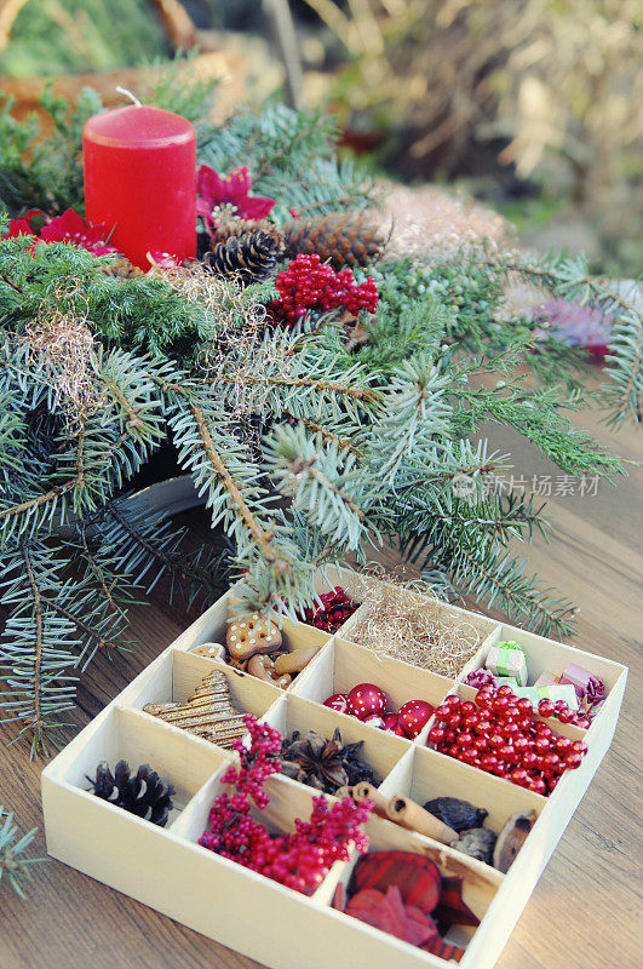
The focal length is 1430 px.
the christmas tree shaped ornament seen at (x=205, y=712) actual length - 6.1 centimetres
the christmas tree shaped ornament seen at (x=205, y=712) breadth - 4.0 centimetres
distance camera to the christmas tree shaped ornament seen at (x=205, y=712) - 88.6 centimetres
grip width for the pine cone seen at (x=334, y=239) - 4.1 centimetres
